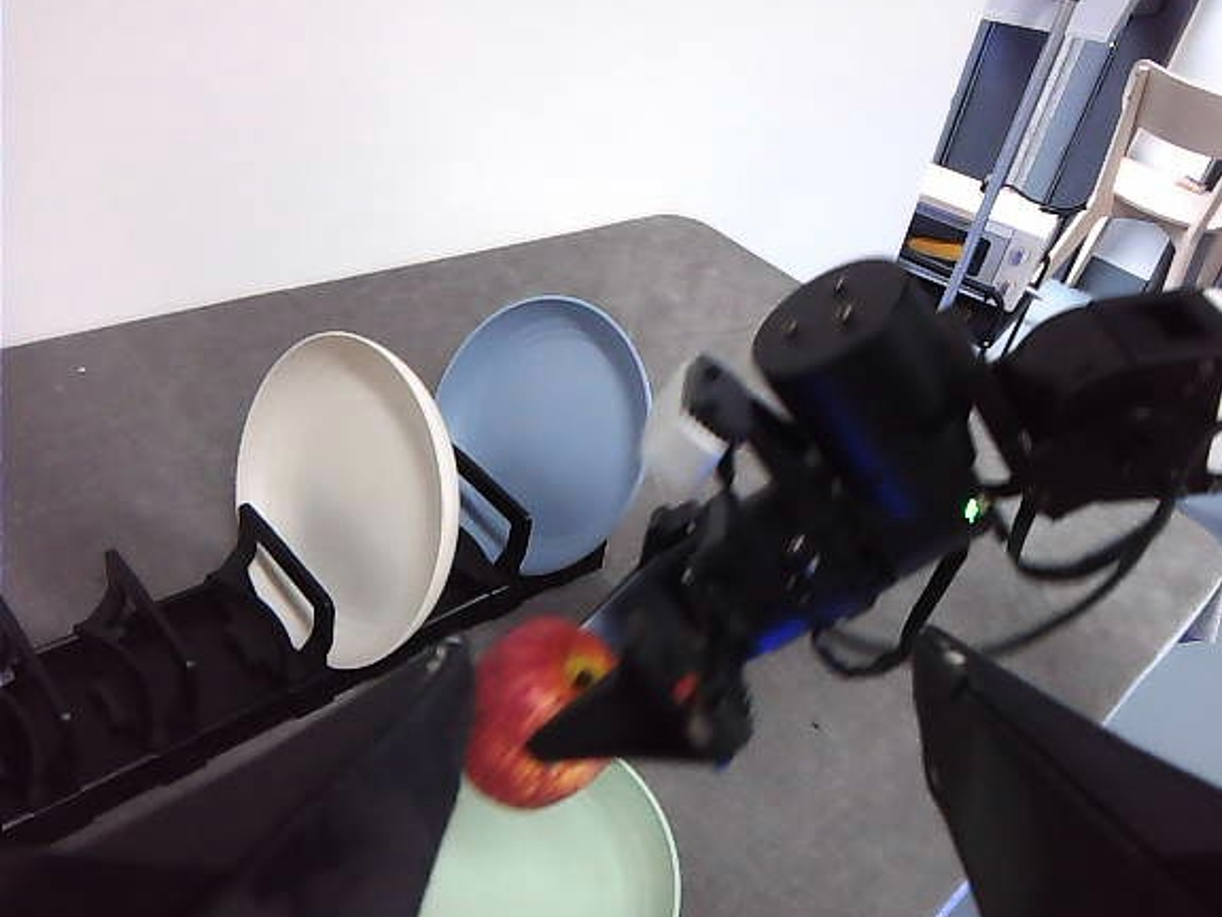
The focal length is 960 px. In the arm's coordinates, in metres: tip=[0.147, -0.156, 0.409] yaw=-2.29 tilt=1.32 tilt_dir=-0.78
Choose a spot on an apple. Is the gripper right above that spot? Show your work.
Apple: pixel (535, 710)
Spot straight below the gripper: below the image
Gap right in the image ≈ -0.020 m
Gap up in the image ≈ 0.162 m
Image right, in the arm's axes = (cos(yaw), sin(yaw)) = (cos(-2.29), sin(-2.29)) = (-0.659, -0.752)
Image up, in the arm's axes = (-sin(yaw), cos(yaw)) = (0.752, -0.659)
Move = gap right · image right + gap up · image up = -0.020 · (-0.659, -0.752) + 0.162 · (0.752, -0.659) = (0.135, -0.092) m
Target = tip + move = (0.147, -0.156) + (0.135, -0.092) = (0.282, -0.248) m
Length of the move = √(0.135² + (-0.092)²) = 0.163 m
Lined up (within 0.02 m)? 0.163 ≥ 0.02, so no
